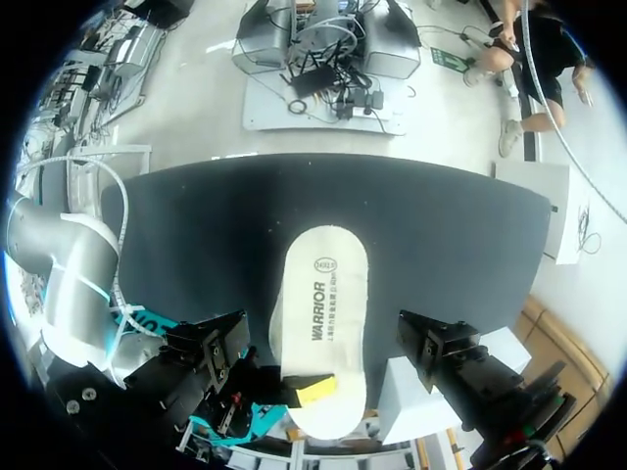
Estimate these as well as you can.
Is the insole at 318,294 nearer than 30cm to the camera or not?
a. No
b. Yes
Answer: b.
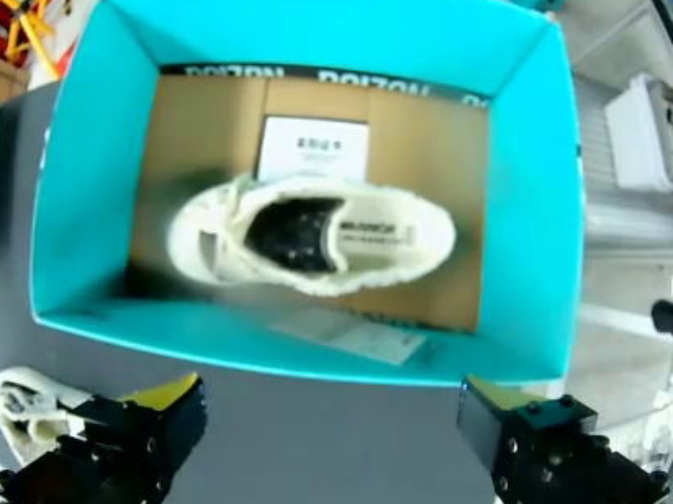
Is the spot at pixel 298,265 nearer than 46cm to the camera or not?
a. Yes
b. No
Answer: a.
